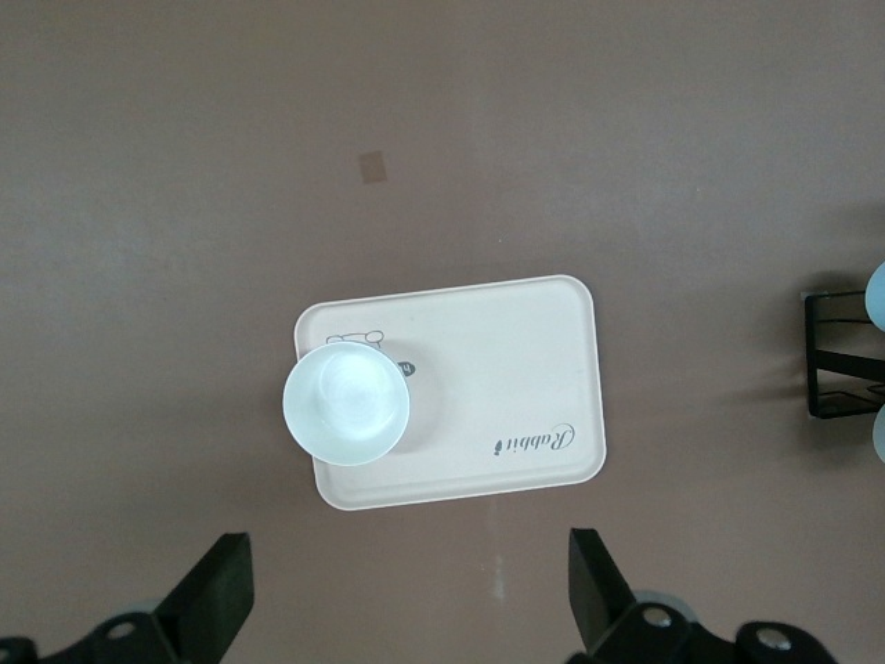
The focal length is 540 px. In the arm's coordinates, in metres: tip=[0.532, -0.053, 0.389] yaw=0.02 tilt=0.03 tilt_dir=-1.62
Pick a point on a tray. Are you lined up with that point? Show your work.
Tray: at (499, 363)
Going straight down, the gripper lands at: (438, 352)
Gap right in the picture: about 0.064 m
Gap up in the picture: about -0.012 m
Picture right, in the arm's axes = (cos(yaw), sin(yaw)) = (cos(0.02), sin(0.02)) = (1.000, 0.020)
Picture up, in the arm's axes = (-sin(yaw), cos(yaw)) = (-0.020, 1.000)
Move = gap right * picture right + gap up * picture up = 0.064 * (1.000, 0.020) + (-0.012) * (-0.020, 1.000) = (0.064, -0.011) m
Target = tip + move = (0.532, -0.053) + (0.064, -0.011) = (0.596, -0.064) m
Length of the move = sqrt(0.064^2 + (-0.011)^2) = 0.065 m
Lined up (within 0.02 m)? 0.065 >= 0.02, so no
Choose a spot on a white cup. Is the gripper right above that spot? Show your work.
White cup: at (346, 393)
Going straight down, the gripper lands at: (438, 352)
Gap right in the picture: about -0.093 m
Gap up in the picture: about -0.036 m
Picture right, in the arm's axes = (cos(yaw), sin(yaw)) = (cos(0.02), sin(0.02)) = (1.000, 0.020)
Picture up, in the arm's axes = (-sin(yaw), cos(yaw)) = (-0.020, 1.000)
Move = gap right * picture right + gap up * picture up = -0.093 * (1.000, 0.020) + (-0.036) * (-0.020, 1.000) = (-0.092, -0.038) m
Target = tip + move = (0.532, -0.053) + (-0.092, -0.038) = (0.440, -0.091) m
Length of the move = sqrt((-0.092)^2 + (-0.038)^2) = 0.100 m
Lined up (within 0.02 m)? 0.100 >= 0.02, so no
